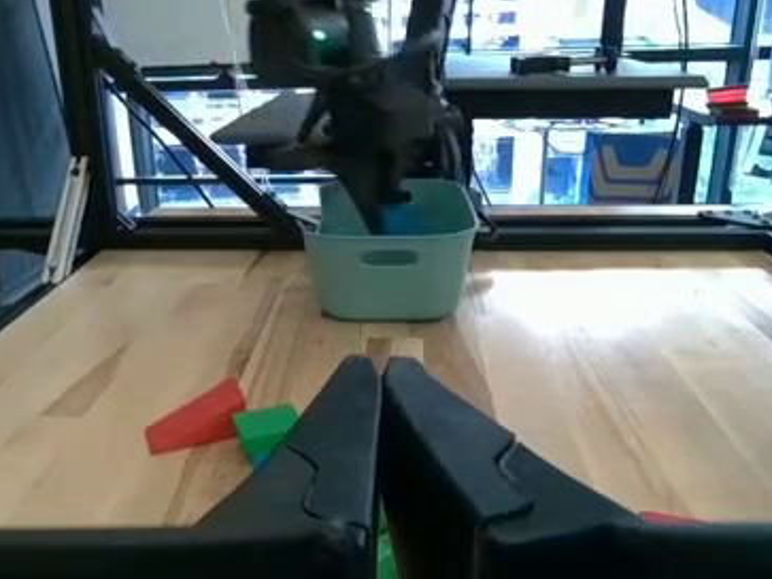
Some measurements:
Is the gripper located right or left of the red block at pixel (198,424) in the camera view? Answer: right
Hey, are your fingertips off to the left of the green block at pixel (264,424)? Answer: no
